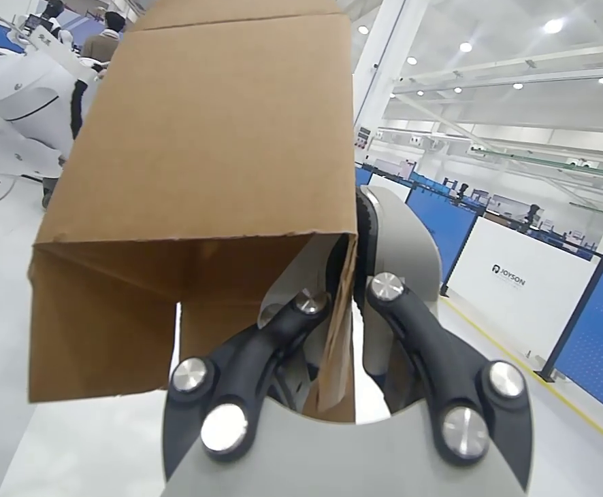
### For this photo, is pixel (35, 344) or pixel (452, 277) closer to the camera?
pixel (35, 344)

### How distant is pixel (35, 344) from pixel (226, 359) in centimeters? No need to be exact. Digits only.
6

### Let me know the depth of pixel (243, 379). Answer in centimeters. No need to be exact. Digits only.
7

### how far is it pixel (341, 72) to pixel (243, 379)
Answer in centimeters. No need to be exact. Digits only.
8

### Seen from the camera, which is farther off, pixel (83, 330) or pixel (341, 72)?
pixel (83, 330)

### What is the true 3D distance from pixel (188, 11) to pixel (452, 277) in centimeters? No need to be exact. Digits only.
432

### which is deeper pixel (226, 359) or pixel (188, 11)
pixel (188, 11)

